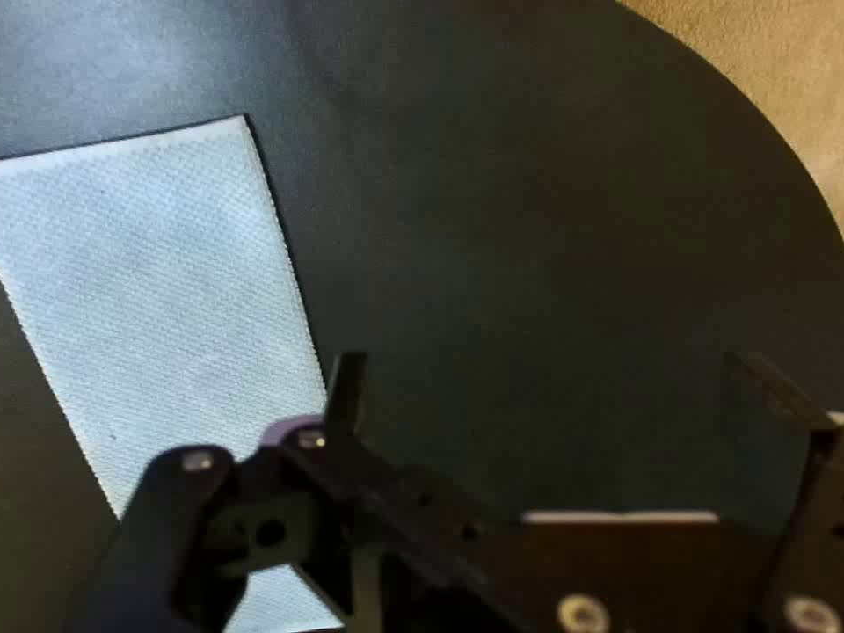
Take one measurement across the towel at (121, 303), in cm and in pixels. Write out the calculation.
Physical size ≈ 17.6 cm
Edge pixels: (31, 345), (280, 231)
Size in the image = √((280 - 31)² + (345 - 231)²) = 274 px
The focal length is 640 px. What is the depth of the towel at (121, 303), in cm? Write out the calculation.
Distance = focal length × physical size / size in the image = 640 × 17.6 / 274 = 41.1 cm
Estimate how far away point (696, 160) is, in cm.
47.6
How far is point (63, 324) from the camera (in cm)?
41.8
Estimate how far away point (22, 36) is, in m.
0.357
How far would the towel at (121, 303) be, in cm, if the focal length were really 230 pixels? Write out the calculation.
Distance = focal length × physical size / size in the image = 230 × 17.6 / 274 = 14.8 cm
